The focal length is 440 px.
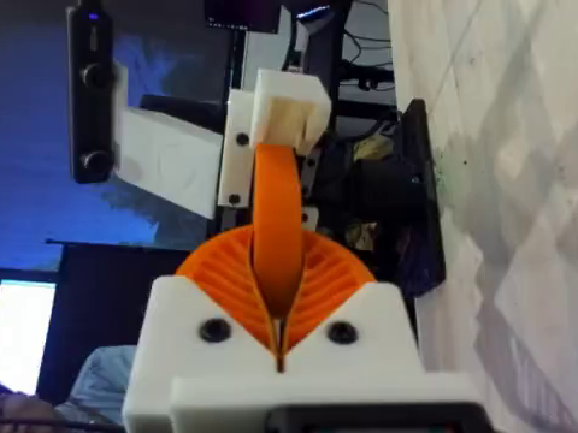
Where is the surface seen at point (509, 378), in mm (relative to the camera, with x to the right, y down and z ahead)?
(142, 105, 293)

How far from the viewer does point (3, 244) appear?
7.263ft

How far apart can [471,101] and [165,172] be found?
0.841ft

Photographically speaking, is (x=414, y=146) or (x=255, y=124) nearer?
(x=255, y=124)

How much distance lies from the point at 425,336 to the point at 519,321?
141 millimetres

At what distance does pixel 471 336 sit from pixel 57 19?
2.90 metres

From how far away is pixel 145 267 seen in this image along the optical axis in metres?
2.05

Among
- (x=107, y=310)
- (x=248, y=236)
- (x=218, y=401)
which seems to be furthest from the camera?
(x=107, y=310)

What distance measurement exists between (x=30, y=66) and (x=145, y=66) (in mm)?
638

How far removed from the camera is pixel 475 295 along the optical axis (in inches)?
13.47

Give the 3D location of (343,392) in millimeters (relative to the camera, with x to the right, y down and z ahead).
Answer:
(13, 44, 110)

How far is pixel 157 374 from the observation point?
122mm

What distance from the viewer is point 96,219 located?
2300mm

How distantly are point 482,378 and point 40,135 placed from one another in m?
2.58

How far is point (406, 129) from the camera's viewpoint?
0.48 meters

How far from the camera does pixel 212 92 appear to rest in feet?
8.20

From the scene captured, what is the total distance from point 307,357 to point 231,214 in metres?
0.17

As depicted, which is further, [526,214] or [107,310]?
[107,310]

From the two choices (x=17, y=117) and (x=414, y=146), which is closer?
(x=414, y=146)

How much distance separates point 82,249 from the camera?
6.660ft

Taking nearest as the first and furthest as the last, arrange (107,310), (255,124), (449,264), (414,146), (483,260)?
(255,124), (483,260), (449,264), (414,146), (107,310)

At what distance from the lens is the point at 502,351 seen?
11.91 inches

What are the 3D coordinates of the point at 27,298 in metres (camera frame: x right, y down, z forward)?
(-1.348, 0.425, 2.209)
